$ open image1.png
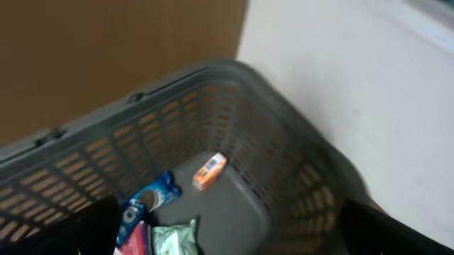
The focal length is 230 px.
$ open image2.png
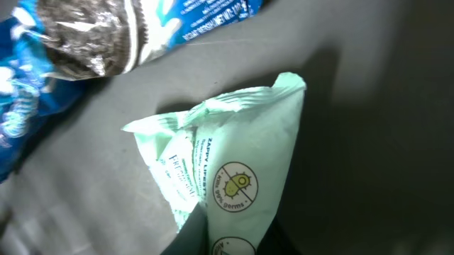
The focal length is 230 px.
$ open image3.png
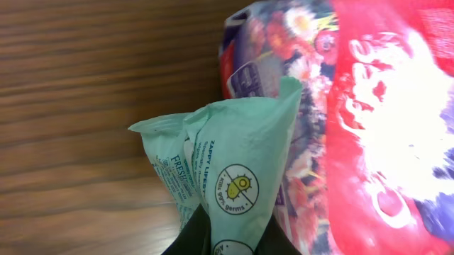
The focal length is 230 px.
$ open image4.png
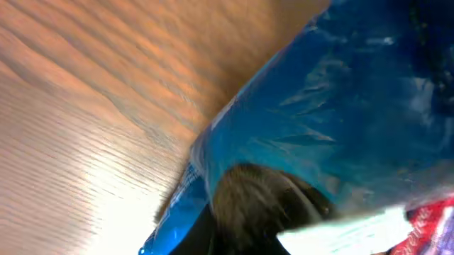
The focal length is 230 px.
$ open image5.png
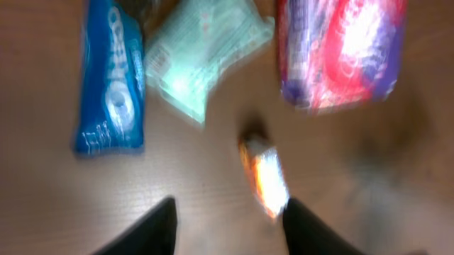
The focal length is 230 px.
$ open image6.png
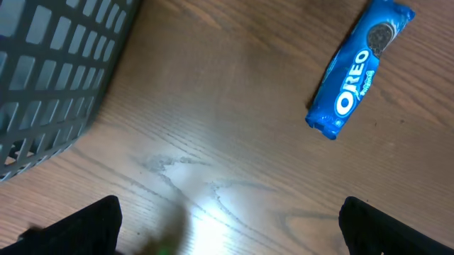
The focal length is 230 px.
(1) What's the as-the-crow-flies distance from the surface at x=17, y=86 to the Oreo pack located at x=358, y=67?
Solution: Best guess: 342mm.
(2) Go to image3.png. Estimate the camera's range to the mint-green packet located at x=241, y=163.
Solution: Maybe 70mm.
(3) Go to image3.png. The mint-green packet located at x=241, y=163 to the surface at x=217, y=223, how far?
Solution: Best guess: 19mm.
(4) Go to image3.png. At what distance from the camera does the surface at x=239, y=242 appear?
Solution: About 65mm.
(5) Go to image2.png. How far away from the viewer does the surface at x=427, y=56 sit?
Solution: Estimated at 83mm.
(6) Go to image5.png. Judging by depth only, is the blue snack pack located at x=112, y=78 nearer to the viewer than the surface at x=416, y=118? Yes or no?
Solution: yes
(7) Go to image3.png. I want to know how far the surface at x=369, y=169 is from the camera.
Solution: I'd say 95mm.
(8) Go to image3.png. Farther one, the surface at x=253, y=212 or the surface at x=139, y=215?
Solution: The more distant is the surface at x=139, y=215.
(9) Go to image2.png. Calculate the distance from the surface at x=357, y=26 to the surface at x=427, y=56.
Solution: The distance is about 27mm.
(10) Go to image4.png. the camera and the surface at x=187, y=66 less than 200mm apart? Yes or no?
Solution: yes
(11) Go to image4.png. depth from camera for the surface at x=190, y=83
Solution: Its depth is about 161mm.
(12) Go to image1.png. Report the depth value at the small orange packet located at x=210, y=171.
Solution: 484mm, roughly.
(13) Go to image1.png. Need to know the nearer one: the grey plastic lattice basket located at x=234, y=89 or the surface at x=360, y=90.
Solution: Looks like the grey plastic lattice basket located at x=234, y=89.
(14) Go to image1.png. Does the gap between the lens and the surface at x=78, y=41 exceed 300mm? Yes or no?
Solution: yes
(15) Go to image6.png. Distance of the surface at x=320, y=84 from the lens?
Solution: It's roughly 325mm from the lens.
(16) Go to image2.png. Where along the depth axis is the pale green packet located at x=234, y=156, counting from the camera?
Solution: Roughly 66mm.
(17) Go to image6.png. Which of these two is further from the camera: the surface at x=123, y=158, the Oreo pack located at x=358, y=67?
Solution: I think the surface at x=123, y=158.
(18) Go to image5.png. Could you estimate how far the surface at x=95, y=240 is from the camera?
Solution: The depth is 250mm.
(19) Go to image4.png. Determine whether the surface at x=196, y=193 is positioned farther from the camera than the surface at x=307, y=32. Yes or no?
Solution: no
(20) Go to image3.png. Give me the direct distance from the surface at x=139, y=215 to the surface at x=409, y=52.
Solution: ~161mm
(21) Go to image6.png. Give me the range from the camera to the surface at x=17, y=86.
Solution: 162mm or so.
